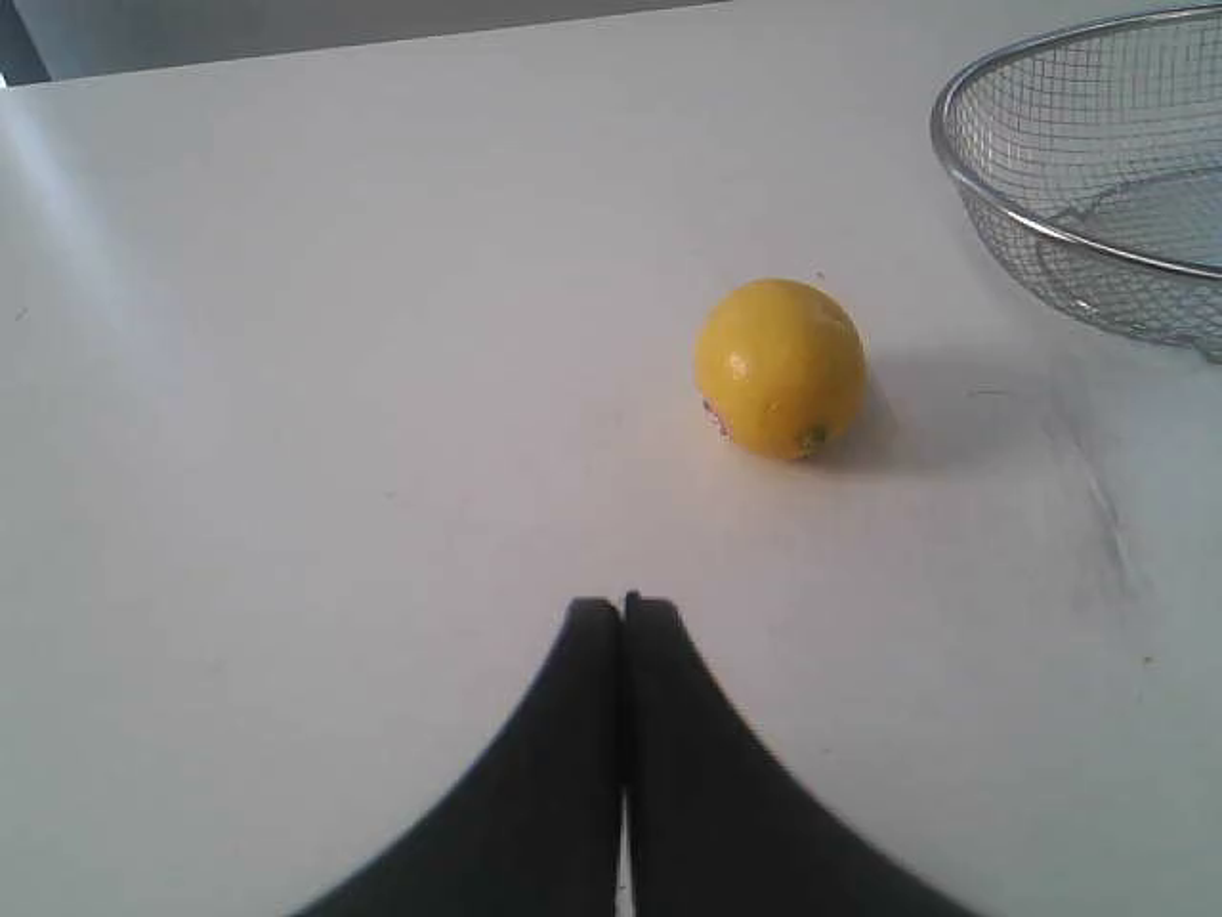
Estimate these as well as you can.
[request] Looking at the picture, what's the actual width of the lemon at (778, 348)? Tell me briefly.
[reply] The lemon at (778, 348) measures 53 millimetres across.
[request] The basket at (1079, 134) or the lemon at (778, 348): which one is nearer the camera? Use a full sentence.
[reply] Of the basket at (1079, 134) and the lemon at (778, 348), the shallower in depth is the lemon.
